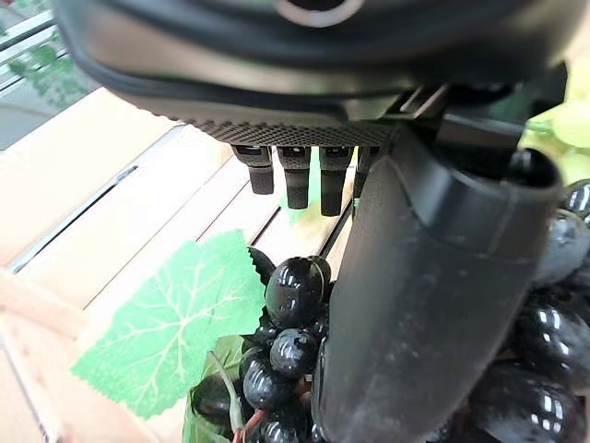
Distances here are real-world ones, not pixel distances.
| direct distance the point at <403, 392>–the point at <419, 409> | 0.7 cm |
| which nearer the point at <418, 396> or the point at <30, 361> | The point at <418, 396> |
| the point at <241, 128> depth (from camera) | 7.5 cm |
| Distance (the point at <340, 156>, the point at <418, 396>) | 8.5 cm |
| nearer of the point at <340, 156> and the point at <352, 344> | The point at <352, 344> |
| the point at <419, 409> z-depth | 6.3 cm |
